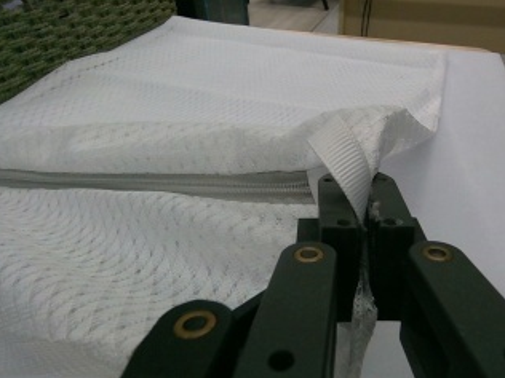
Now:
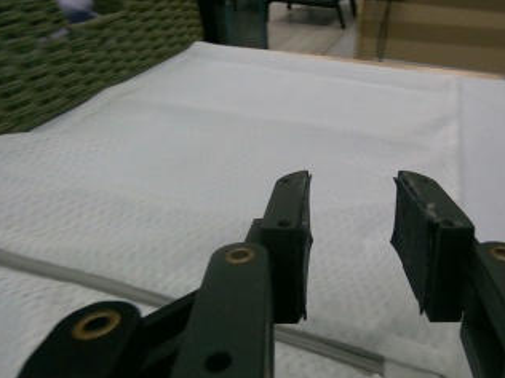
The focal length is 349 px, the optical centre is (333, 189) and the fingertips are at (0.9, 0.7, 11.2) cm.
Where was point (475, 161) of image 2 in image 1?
[463, 136]
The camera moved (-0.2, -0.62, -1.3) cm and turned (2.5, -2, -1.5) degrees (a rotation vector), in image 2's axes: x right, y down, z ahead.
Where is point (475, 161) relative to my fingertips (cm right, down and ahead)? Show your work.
In image 1: (463, 136)
Lens distortion: small
With the camera's turn undone = (463, 136) rotated by (-2.5, 2, 1.5) degrees = (477, 154)
Shift in y = 154 - 161 = -7 px, too small to triangulate
Depth by eye ≈ 30.7 cm
Right of the camera = (x - centre x) * depth / focal length = (475 - 333) * 30.7 / 349 = 12.5 cm
Down from the camera = (y - centre y) * depth / focal length = (161 - 189) * 30.7 / 349 = -2.5 cm
Offset = (right, down, depth) - fingertips = (12.5, -2.5, 30.7) - (0.9, 0.7, 11.2) = (11.6, -3.2, 19.5) cm
Between the fingers? no
